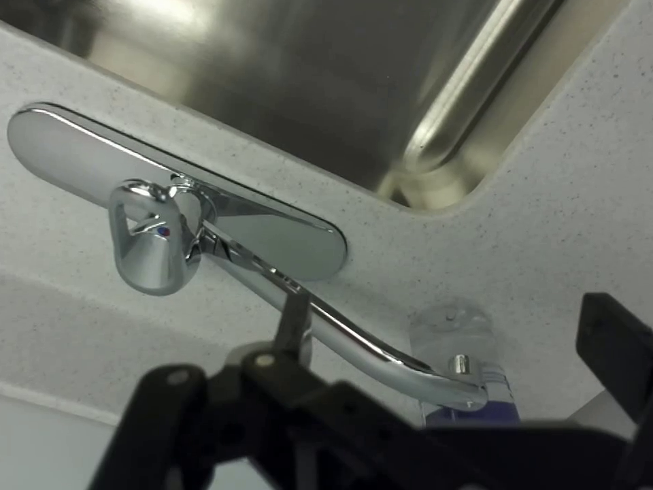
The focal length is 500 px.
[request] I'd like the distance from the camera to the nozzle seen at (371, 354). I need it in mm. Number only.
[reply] 287
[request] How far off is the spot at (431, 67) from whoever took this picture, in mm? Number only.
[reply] 467
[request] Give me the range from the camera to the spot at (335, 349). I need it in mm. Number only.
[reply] 298
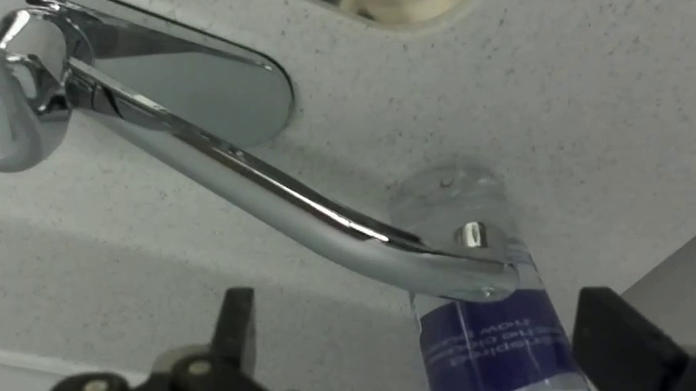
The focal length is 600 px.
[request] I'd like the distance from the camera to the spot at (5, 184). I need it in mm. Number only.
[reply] 357
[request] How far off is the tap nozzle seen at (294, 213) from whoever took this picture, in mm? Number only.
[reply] 229
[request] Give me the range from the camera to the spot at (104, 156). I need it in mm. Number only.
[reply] 351
